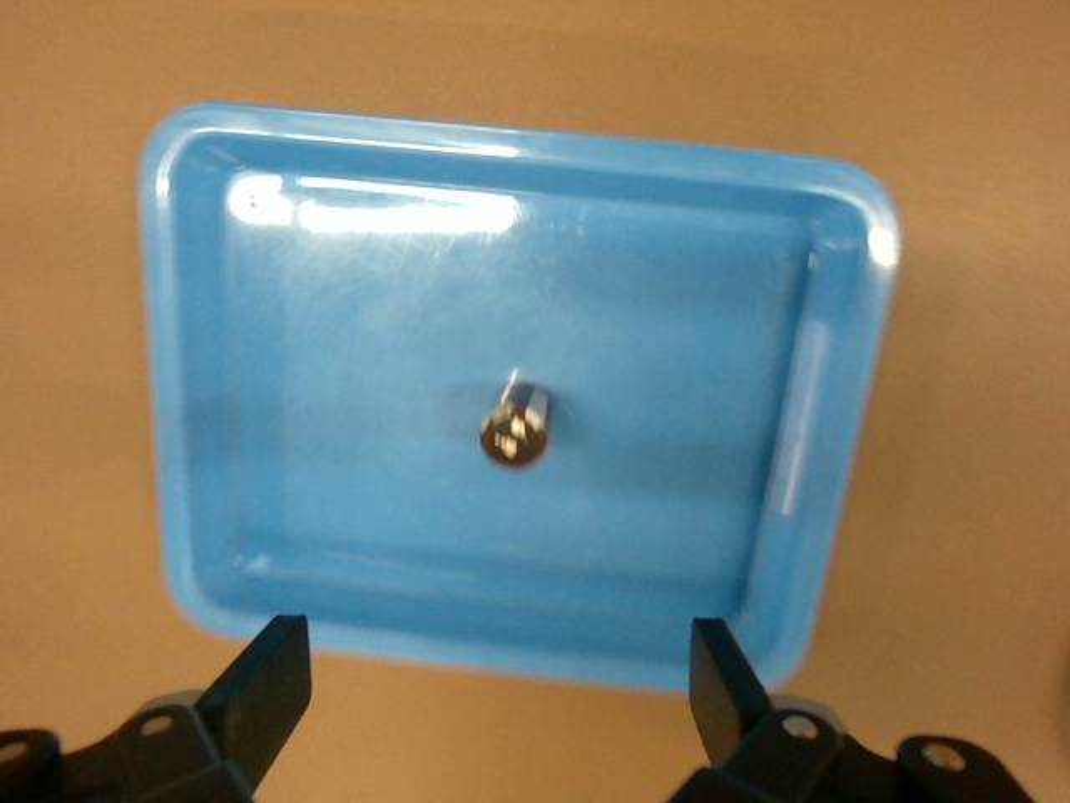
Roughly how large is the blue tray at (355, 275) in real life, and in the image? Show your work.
Real size ≈ 32.8 cm
Edge pixels: (153, 366), (855, 433)
Size in the image = √((855 − 153)² + (433 − 366)²) = 705 px
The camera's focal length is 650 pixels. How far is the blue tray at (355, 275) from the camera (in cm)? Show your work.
Distance = focal length × real size / size in the image = 650 × 32.8 / 705 = 30.2 cm
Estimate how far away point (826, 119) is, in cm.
28.4
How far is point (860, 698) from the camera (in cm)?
36.0
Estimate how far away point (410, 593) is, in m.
0.35
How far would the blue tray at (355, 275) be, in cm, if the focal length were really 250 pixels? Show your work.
Distance = focal length × real size / size in the image = 250 × 32.8 / 705 = 11.6 cm
